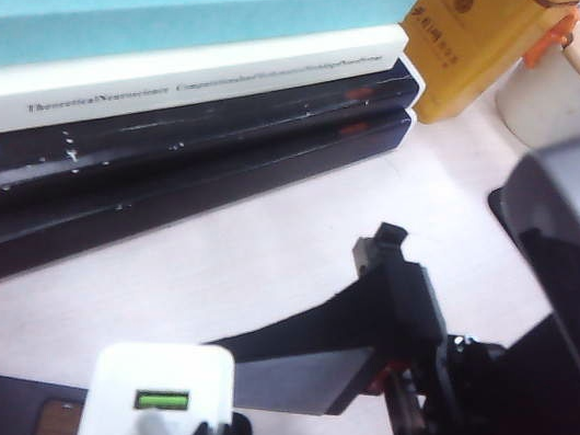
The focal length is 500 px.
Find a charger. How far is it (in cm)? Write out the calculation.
Pixel: (152, 392)
Edge pixels: (83, 417), (230, 423)
Size in the image = sqrt((230 - 83)**2 + (423 - 417)**2) = 147 px
Physical size ~ 3.2 cm
Depth = focal length * physical size / size in the image = 500 * 3.2 / 147 = 10.9 cm
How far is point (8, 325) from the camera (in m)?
0.206
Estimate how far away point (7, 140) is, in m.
0.190
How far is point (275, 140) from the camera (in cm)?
26.9
